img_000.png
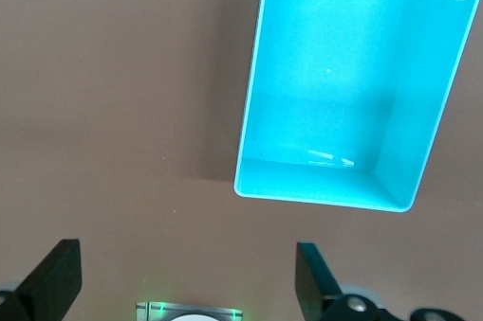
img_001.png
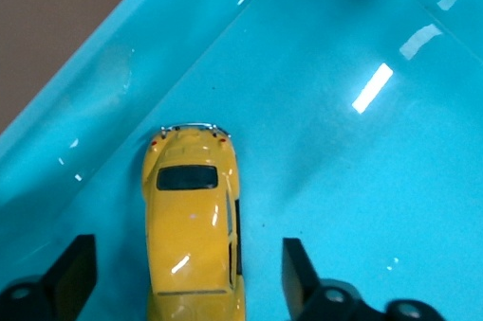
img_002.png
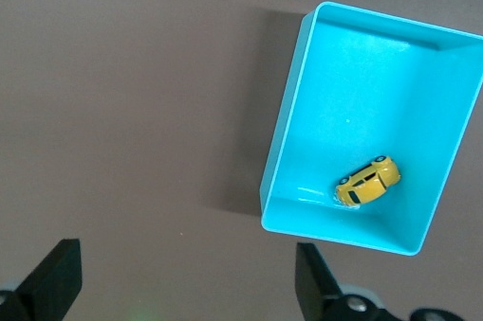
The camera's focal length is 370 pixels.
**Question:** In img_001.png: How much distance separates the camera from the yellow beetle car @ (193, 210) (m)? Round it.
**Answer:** ~0.15 m

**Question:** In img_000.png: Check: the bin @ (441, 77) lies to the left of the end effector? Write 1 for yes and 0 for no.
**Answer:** 0

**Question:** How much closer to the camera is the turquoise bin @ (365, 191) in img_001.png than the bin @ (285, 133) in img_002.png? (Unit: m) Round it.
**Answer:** 0.28 m

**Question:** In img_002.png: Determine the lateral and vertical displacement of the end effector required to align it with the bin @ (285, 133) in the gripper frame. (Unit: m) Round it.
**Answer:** right by 0.10 m, then up by 0.00 m

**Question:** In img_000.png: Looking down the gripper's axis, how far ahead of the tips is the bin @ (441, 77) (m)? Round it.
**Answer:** ~0.28 m

